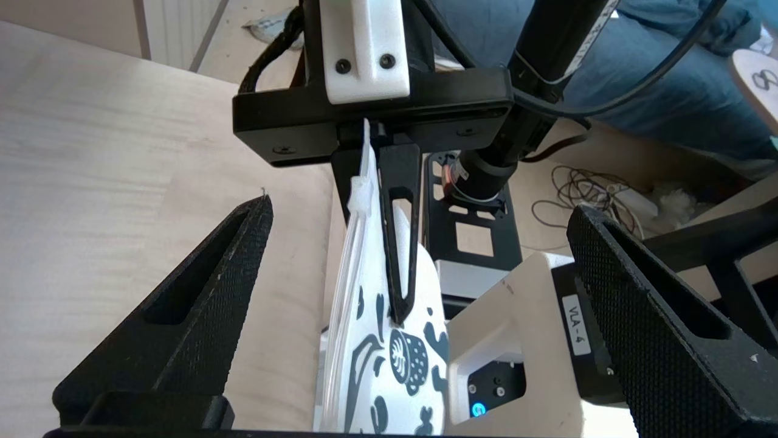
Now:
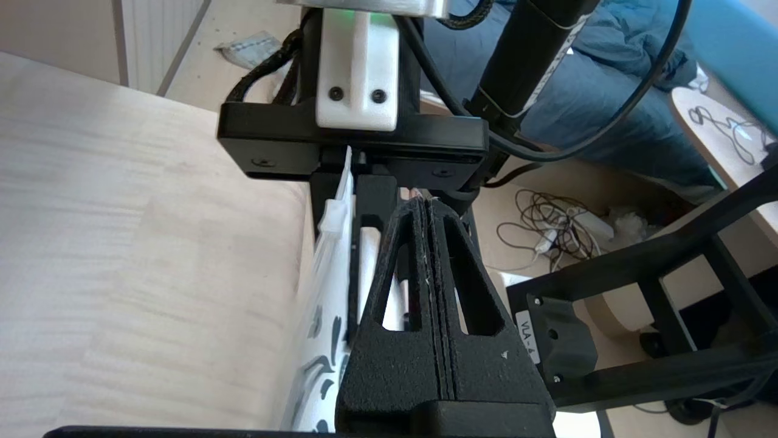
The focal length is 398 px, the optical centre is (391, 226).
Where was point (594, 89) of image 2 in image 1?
[641, 55]
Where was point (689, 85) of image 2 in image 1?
[751, 47]
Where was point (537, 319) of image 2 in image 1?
[586, 305]
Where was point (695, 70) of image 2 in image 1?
[758, 31]
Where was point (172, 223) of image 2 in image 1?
[196, 201]
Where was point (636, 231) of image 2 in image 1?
[683, 209]
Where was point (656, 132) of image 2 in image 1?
[711, 102]
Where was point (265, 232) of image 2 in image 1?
[291, 210]
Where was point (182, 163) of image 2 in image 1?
[205, 139]
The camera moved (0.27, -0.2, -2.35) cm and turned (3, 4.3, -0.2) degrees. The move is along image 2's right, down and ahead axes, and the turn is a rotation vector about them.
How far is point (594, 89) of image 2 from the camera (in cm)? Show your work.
Match in image 1: (641, 55)
Lens distortion: small
Without the rotation = (641, 55) rotated by (-3, -4.3, 0.2) degrees = (597, 86)
Parallax in x = 597 - 594 = 3 px, too small to triangulate
Estimated depth ≈ 155.4 cm
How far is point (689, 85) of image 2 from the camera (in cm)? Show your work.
Match in image 1: (751, 47)
Lens distortion: small
Without the rotation = (751, 47) rotated by (-3, -4.3, 0.2) degrees = (694, 82)
Parallax in x = 694 - 689 = 5 px, too small to triangulate
Estimated depth ≈ 191.6 cm
